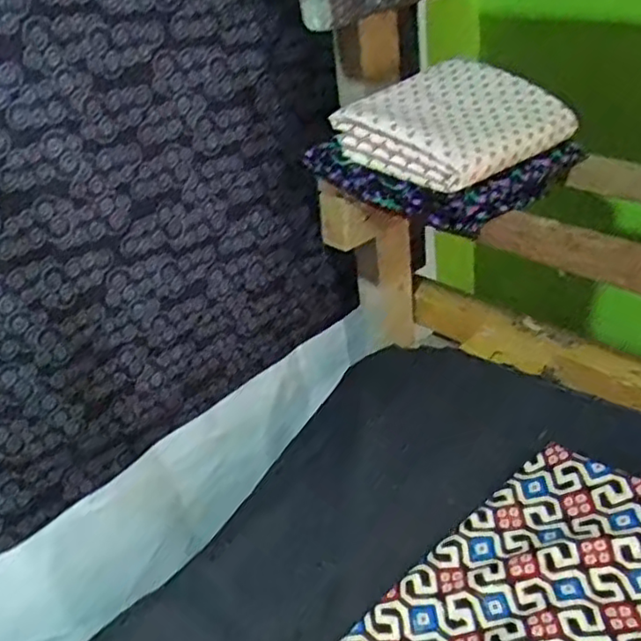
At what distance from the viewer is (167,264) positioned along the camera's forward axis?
2.225 feet

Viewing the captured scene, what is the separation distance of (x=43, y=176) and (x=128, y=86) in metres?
0.11

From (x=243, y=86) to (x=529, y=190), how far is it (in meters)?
0.30

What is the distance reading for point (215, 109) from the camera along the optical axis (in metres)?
0.66

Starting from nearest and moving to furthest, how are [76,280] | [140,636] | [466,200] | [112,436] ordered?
[140,636] → [466,200] → [76,280] → [112,436]

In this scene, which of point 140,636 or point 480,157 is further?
point 480,157

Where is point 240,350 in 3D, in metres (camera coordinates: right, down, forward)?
(-0.093, 0.035, 0.798)

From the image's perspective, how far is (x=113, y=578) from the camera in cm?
74.7

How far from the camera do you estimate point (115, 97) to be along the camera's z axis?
0.59 m

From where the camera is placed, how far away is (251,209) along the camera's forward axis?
73.7 centimetres

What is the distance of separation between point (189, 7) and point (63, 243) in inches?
9.28

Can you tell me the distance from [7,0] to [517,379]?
0.57 meters

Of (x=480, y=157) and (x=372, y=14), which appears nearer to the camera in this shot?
(x=480, y=157)

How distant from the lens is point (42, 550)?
70.4cm

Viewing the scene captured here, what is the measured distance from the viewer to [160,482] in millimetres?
785

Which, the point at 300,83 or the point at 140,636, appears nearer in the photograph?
the point at 140,636

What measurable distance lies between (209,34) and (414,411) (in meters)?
0.42

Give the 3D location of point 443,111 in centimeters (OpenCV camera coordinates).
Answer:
(11.0, -18.8, 61.4)

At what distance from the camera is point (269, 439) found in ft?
2.80

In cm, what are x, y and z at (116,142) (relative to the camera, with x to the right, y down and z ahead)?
(-17.9, -15.7, 60.0)

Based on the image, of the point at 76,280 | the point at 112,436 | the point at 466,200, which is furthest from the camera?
the point at 112,436

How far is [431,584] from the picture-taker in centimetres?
54.9

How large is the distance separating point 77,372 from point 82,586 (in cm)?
24.8
